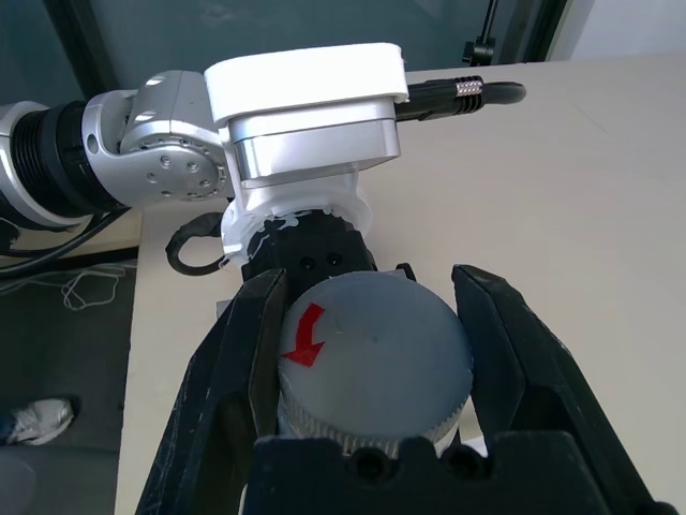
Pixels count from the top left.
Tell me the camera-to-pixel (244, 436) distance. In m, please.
0.078 m
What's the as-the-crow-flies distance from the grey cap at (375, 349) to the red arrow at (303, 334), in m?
0.018 m
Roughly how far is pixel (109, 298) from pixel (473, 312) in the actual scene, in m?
1.113 m
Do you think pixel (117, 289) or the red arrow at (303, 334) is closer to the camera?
the red arrow at (303, 334)
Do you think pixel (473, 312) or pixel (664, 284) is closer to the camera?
pixel (473, 312)
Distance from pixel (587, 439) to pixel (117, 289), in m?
1.174 m
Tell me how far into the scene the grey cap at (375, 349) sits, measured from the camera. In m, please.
0.101 m
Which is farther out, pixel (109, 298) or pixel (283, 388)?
pixel (109, 298)
